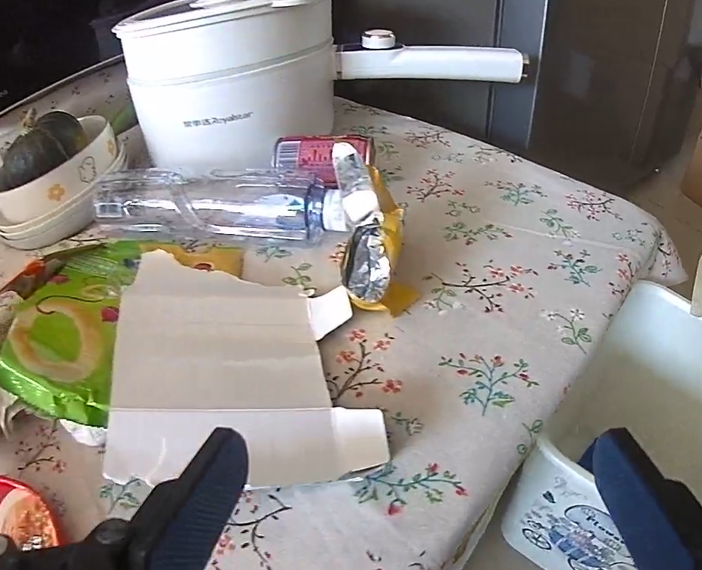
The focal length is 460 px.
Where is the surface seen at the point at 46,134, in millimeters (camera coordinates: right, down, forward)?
(-309, -150, 369)

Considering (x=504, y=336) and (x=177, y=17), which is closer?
(x=504, y=336)

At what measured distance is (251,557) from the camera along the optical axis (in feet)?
0.627

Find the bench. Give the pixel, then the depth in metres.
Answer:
(499, 303), 0.299 metres

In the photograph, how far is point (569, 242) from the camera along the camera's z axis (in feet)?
1.120

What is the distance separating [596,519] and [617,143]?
70.6 cm

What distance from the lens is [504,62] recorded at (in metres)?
0.434

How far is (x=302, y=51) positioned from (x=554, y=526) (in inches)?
18.93

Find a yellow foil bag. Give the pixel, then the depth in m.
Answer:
[375,242], 0.280 m

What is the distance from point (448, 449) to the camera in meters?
0.224

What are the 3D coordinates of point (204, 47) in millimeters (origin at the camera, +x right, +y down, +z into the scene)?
(-131, -201, 344)

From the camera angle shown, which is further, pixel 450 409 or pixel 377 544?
pixel 450 409

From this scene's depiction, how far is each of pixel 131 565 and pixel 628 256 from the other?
1.226 feet

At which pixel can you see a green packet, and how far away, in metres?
[56,348], 0.219 metres

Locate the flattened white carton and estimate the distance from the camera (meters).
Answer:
(229, 362), 0.252 meters

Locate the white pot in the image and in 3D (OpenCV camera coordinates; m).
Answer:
(229,61), at (-0.110, -0.192, 0.358)

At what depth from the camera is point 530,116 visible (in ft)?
1.732

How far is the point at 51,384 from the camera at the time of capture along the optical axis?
200 millimetres

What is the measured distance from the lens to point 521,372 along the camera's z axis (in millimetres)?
254

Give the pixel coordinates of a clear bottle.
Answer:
(212, 205)

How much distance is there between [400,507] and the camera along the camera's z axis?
20.4 cm

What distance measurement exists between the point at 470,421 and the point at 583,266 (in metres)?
0.165

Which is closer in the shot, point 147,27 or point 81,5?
point 147,27
